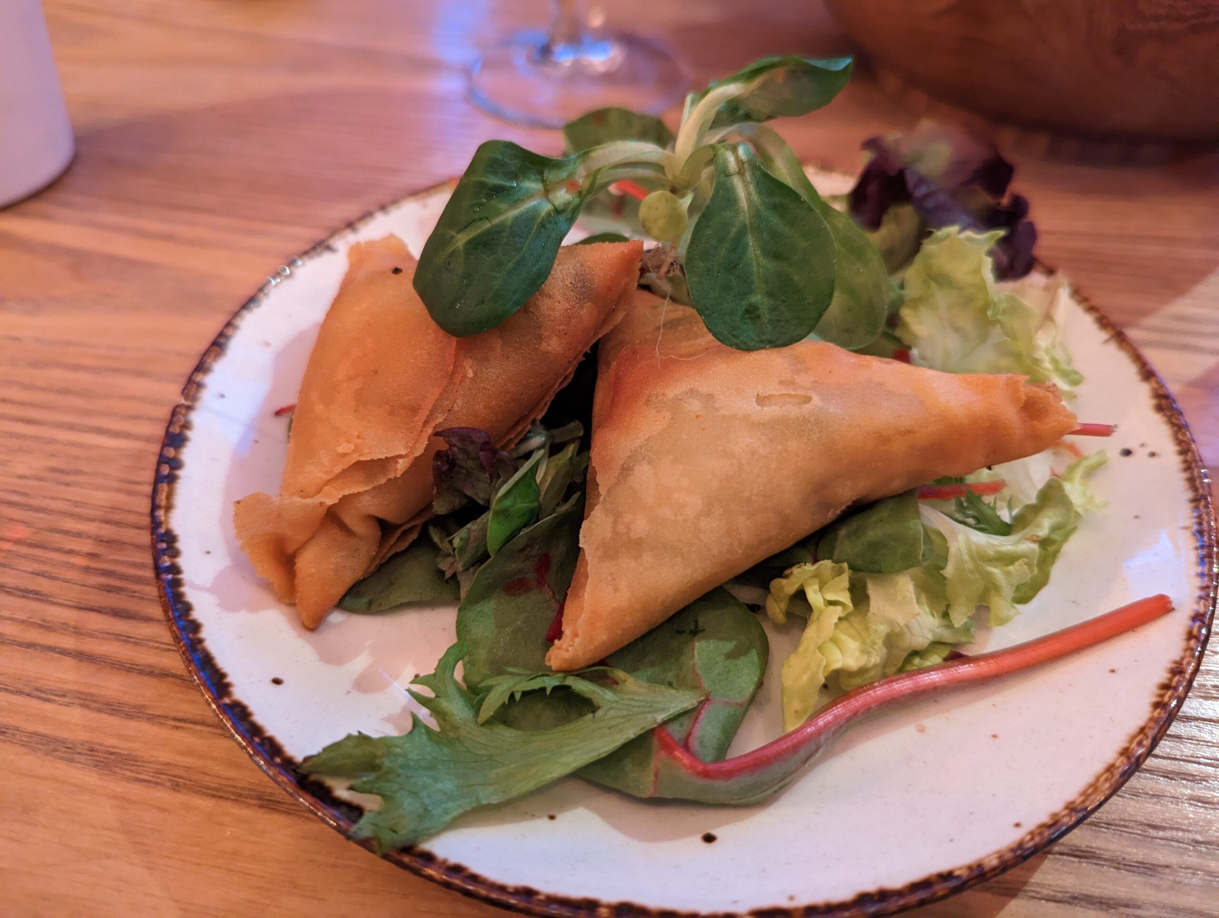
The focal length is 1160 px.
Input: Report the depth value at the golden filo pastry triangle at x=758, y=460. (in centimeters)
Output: About 21.5 centimeters.
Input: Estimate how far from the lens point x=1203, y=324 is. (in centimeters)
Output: About 31.2 centimeters.
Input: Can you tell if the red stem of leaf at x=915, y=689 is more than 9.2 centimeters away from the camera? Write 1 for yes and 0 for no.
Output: 1
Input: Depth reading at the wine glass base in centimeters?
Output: About 42.0 centimeters.
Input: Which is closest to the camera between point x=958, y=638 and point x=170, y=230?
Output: Point x=958, y=638.
